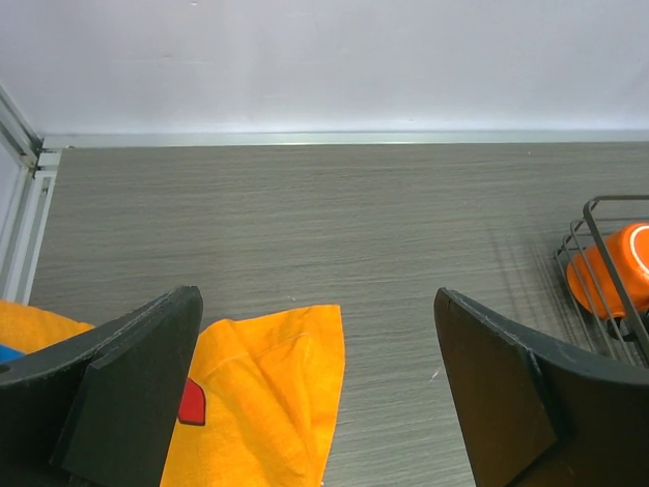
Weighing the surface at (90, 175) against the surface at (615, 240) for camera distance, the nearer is the surface at (615, 240).
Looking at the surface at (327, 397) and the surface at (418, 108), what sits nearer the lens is the surface at (327, 397).
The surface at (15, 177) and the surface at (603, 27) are 771mm apart.
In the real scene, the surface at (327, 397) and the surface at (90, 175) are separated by 395mm, point to point.
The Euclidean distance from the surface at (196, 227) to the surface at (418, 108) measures 355mm.
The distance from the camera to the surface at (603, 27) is 506mm.
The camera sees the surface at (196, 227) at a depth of 491mm.
